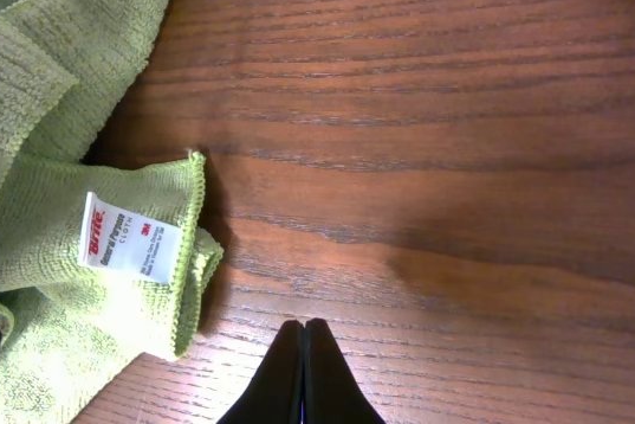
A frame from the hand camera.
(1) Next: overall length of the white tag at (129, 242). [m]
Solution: Somewhere around 0.033 m.
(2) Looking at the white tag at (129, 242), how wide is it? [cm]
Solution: About 2.0 cm.
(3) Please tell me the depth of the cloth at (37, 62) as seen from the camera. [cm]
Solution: About 13.7 cm from the camera.
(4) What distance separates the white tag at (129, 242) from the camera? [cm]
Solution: Its depth is about 12.8 cm.
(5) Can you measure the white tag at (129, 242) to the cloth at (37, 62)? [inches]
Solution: Approximately 3.0 in.
